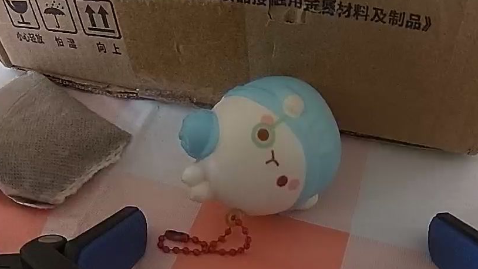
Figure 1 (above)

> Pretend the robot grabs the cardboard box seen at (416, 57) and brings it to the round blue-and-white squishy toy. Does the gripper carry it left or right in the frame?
Left
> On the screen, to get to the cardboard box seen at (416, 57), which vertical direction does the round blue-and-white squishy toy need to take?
Up
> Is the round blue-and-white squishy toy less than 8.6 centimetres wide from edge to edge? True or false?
True
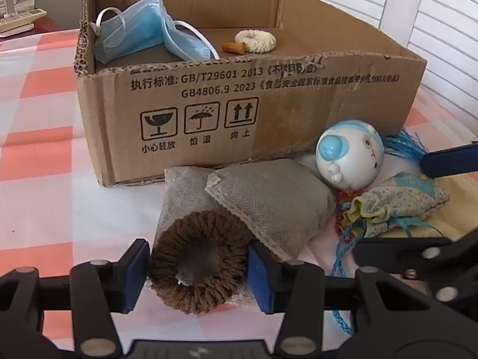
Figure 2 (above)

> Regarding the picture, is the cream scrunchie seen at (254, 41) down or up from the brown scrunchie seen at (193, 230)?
Up
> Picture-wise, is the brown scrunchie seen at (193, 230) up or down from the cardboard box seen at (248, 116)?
Down
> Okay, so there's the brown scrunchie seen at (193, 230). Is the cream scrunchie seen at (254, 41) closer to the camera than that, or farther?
Farther
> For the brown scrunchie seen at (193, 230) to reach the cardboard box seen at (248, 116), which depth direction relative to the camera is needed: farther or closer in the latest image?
Farther
